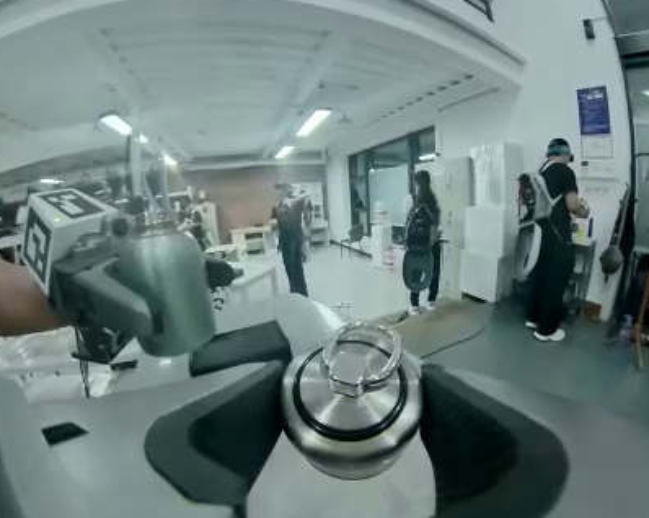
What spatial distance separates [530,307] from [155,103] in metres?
4.906

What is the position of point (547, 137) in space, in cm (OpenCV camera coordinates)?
(223.4, -122.9, 174.5)

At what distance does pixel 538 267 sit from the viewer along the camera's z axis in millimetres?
1547

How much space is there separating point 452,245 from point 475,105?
6.120ft

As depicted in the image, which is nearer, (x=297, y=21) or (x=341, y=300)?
(x=297, y=21)

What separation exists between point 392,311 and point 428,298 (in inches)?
18.31

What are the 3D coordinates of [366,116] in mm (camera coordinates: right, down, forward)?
(720, -2617, 4056)

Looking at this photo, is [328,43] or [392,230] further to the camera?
[392,230]

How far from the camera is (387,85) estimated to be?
278.4 centimetres

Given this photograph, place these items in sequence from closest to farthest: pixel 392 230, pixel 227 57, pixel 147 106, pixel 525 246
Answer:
1. pixel 525 246
2. pixel 227 57
3. pixel 147 106
4. pixel 392 230

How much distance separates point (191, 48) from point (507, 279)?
12.805 ft

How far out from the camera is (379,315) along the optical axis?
2903 millimetres

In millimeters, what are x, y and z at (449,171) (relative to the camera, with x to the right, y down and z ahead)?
(1486, -1048, 2619)

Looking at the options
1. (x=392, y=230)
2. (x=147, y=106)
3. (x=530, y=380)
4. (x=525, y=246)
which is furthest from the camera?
(x=392, y=230)

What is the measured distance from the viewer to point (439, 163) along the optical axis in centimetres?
272.7

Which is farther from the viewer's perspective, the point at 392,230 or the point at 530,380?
the point at 392,230

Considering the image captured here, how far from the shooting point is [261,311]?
38.37 inches

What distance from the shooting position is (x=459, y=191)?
100.57 inches

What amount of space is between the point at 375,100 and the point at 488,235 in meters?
2.643

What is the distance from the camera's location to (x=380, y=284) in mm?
3906

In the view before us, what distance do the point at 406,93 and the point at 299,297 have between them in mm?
3446

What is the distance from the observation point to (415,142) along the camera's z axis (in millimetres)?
4013

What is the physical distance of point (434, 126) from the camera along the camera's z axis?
11.200 feet
